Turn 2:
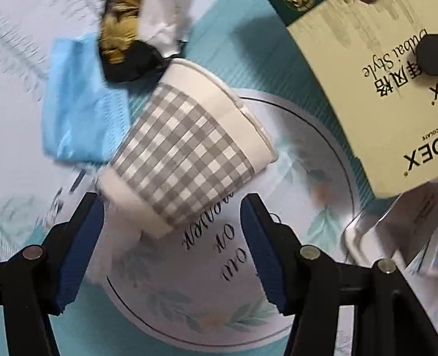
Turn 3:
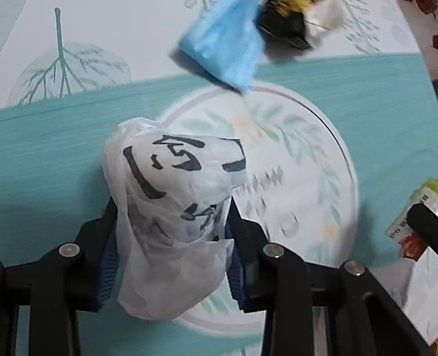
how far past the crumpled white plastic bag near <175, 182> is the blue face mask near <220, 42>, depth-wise 4.1 inches.
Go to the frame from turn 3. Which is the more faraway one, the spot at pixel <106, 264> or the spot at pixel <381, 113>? The spot at pixel <381, 113>.
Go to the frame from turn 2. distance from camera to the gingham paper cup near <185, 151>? 5.6 inches.
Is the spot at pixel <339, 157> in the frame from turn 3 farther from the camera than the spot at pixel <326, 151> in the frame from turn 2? Yep.
